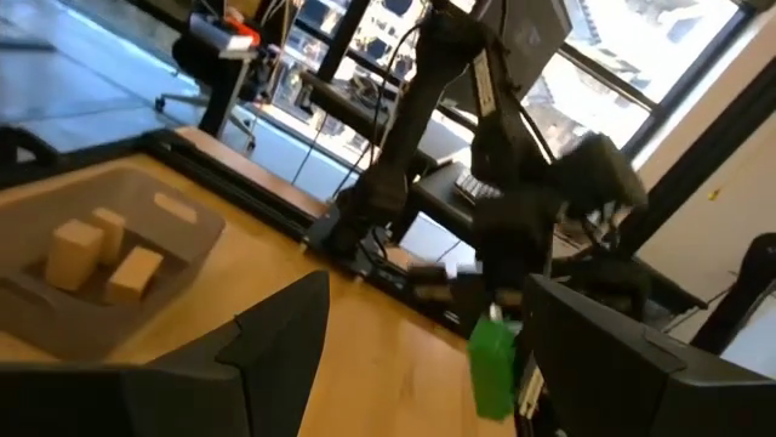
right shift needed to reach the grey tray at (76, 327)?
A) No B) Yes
A) No
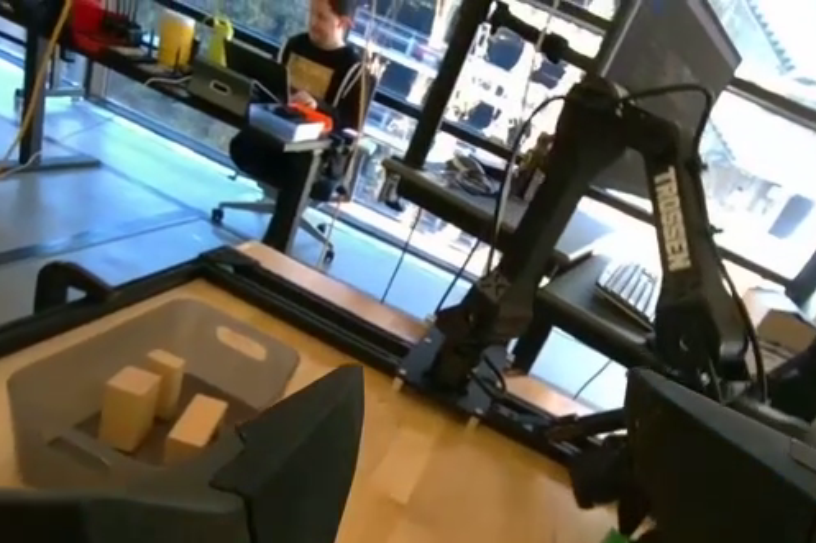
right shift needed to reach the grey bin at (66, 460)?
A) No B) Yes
A) No
